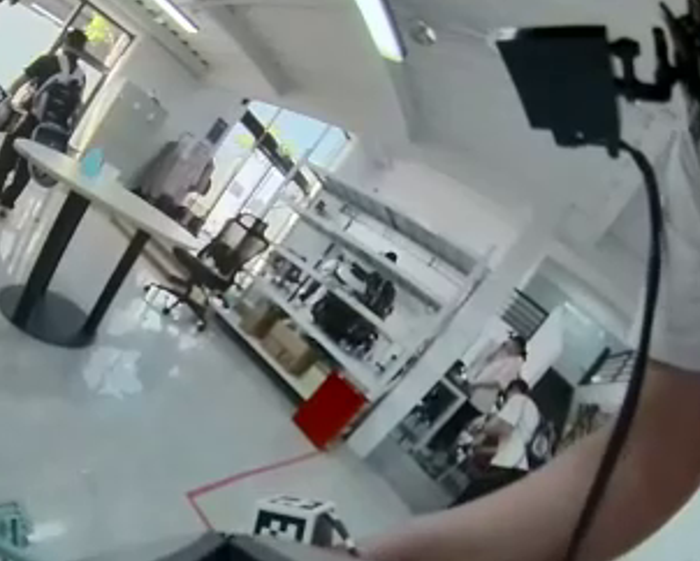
Report the depth value at the point at 124,290. Use meters. Answer in a sentence. The camera sees the point at 124,290 at a depth of 2.1 m.
Seen from the camera, which is farther off, the point at 26,478 or the point at 311,527? Answer in a sentence. From the camera's viewpoint, the farther of the point at 26,478 and the point at 311,527 is the point at 26,478.
How far off is the point at 485,392 from whoever took this picture? Use meters. Answer in a sentence. From the viewpoint of this photo, the point at 485,392 is 3.1 m away.
Check whether the distance from the camera to the point at 279,525 is below 0.45 m. Write 1 for yes and 0 for no. 1
How far back from the lens is the point at 309,344? Use meters. Answer in a sentence. From the lens, the point at 309,344 is about 2.5 m away.
Can you tell how far the point at 406,460 is from the camera? Use meters. Answer in a sentence. The estimated depth of the point at 406,460 from the camera is 2.6 m.
From the point at 279,525, how far is the point at 26,478? Use meters. Answer in a sentence. Between the point at 279,525 and the point at 26,478, the distance is 0.9 m.
